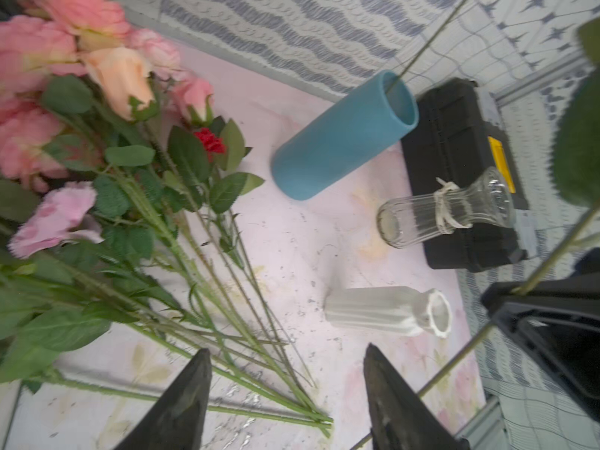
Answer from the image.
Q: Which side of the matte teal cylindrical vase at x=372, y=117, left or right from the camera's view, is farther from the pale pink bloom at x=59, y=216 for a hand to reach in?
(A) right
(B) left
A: A
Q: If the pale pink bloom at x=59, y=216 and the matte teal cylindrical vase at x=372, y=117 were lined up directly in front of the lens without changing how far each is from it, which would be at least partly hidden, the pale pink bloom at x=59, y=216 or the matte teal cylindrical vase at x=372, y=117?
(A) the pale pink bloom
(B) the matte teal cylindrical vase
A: B
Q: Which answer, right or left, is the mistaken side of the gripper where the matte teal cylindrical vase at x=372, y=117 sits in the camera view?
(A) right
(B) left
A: B
